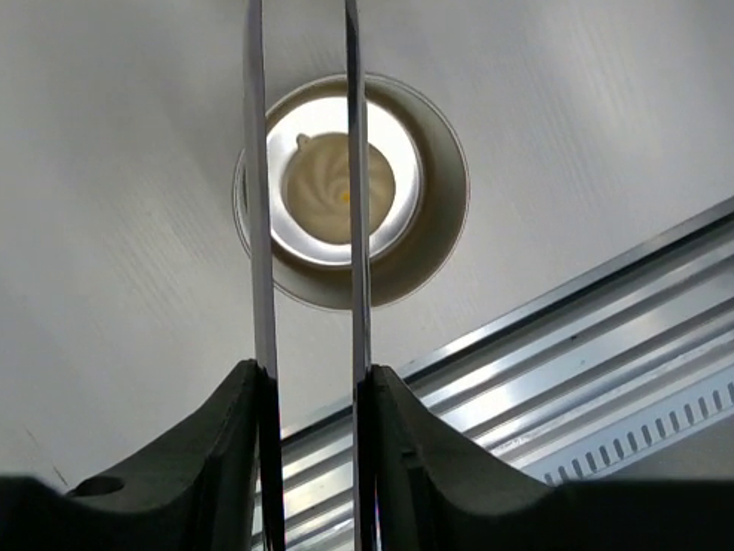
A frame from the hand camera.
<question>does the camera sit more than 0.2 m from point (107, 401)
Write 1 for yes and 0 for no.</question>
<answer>1</answer>
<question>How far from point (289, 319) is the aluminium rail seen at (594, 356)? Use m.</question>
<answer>About 0.210 m.</answer>
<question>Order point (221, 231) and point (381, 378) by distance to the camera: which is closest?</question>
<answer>Going with point (381, 378).</answer>
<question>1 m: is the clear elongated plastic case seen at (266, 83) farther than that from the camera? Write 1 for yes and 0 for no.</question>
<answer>I can't see the clear elongated plastic case here.</answer>
